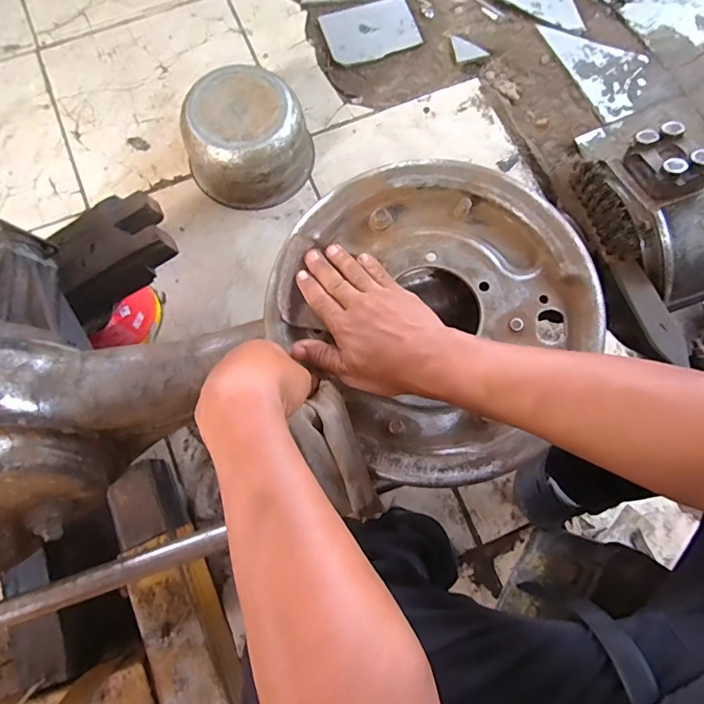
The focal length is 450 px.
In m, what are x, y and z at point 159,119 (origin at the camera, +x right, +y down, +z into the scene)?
(-0.375, -0.453, 0.877)

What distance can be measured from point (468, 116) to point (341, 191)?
602 mm

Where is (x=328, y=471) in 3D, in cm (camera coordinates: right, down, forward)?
(-1.9, 9.9, 37.2)

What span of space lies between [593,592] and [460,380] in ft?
1.153

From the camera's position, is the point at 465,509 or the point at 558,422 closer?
the point at 558,422

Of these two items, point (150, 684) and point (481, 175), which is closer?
point (481, 175)

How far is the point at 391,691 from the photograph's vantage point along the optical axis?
22.0cm

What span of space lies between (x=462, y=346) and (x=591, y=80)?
874 mm

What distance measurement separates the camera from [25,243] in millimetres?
541

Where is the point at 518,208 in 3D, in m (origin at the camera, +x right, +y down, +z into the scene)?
(0.157, -0.136, 0.424)

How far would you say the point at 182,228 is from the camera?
82.7cm

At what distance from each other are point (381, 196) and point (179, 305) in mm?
490

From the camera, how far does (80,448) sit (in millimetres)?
410

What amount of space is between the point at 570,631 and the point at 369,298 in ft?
1.004

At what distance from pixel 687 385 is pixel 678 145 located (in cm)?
28.6

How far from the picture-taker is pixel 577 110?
2.891 feet

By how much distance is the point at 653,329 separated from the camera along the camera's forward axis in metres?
0.420

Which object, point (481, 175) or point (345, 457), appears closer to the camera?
point (345, 457)

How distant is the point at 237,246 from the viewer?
82.1cm

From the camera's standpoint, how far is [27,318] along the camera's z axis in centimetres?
48.2

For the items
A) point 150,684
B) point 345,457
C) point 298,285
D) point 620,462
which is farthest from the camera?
point 150,684

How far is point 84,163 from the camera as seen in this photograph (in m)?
0.850

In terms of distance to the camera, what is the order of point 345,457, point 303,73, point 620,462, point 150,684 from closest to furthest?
point 620,462 < point 345,457 < point 150,684 < point 303,73
